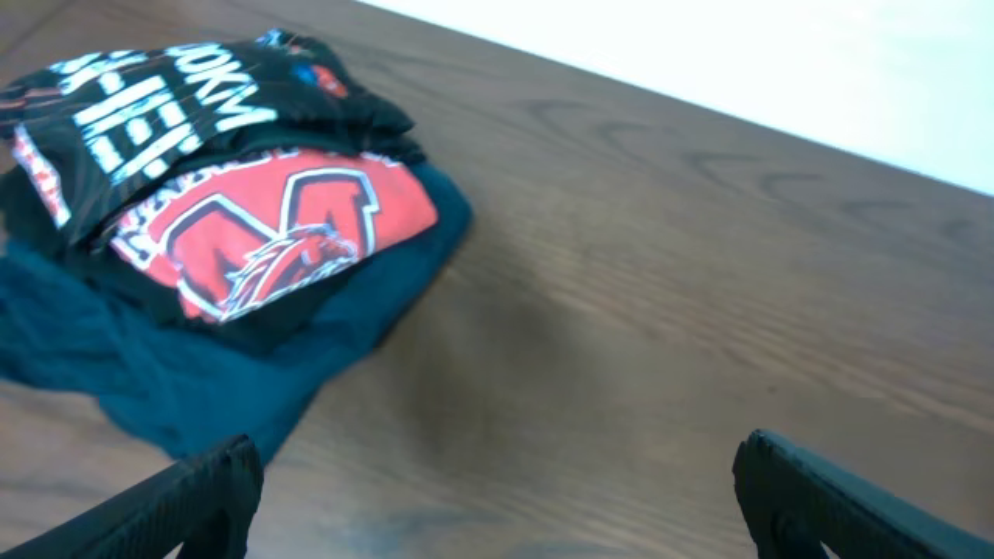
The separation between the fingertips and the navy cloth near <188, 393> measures two hundred eighty millimetres.
